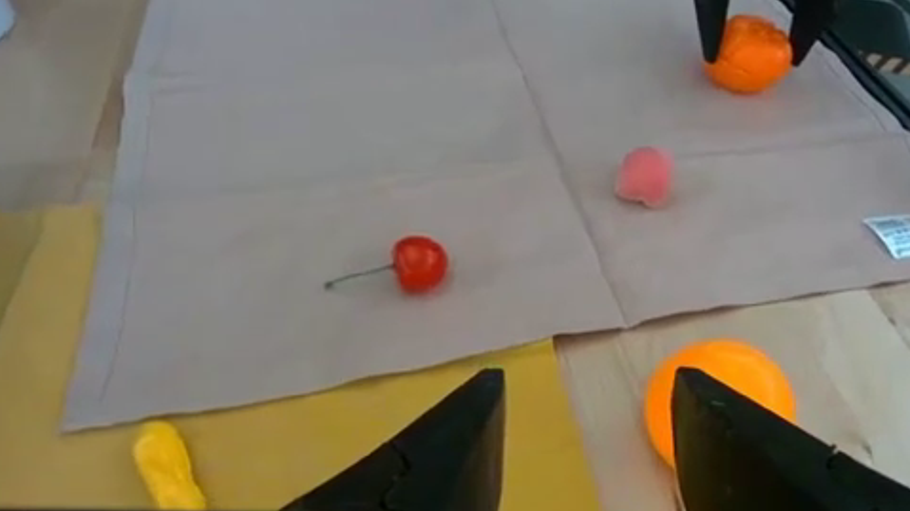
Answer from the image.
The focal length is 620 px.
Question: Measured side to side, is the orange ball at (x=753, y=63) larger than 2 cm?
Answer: Yes.

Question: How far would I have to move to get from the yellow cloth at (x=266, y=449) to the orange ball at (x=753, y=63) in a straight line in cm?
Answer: 34.2

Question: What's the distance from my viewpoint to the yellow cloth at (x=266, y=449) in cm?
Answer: 23.0

